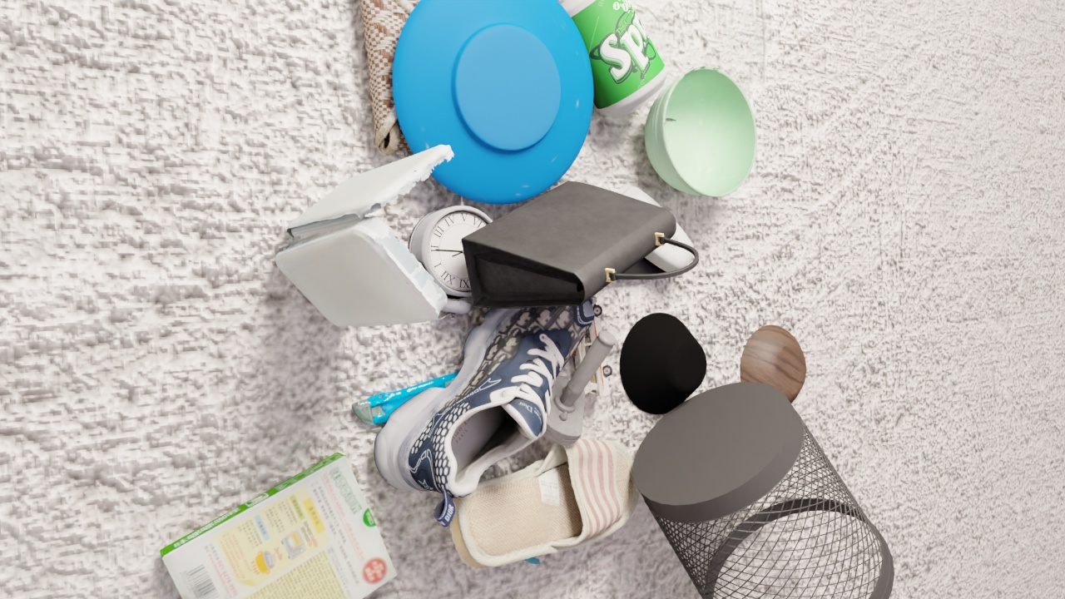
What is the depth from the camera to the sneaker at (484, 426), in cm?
72.4
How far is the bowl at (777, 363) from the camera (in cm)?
102.1
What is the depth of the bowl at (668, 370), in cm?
90.6
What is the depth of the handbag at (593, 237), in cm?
73.1
